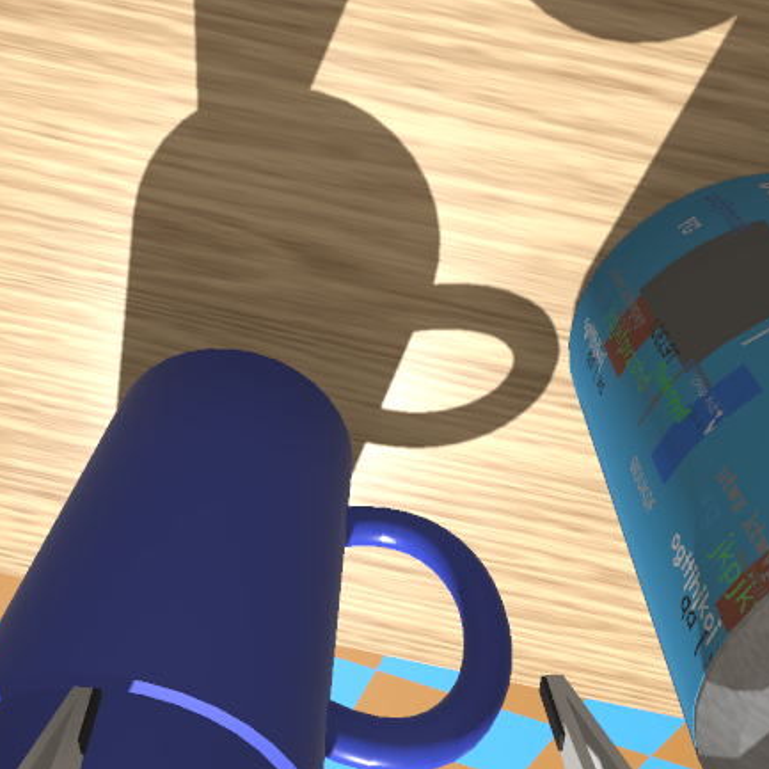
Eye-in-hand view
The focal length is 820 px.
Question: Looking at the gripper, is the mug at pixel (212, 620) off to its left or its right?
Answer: left

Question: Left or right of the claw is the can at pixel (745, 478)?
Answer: right

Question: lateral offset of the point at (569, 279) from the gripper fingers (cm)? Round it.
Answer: right by 6

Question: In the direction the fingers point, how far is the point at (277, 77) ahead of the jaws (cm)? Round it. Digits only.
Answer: 7

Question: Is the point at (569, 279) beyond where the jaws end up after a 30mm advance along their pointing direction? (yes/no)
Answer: Yes.

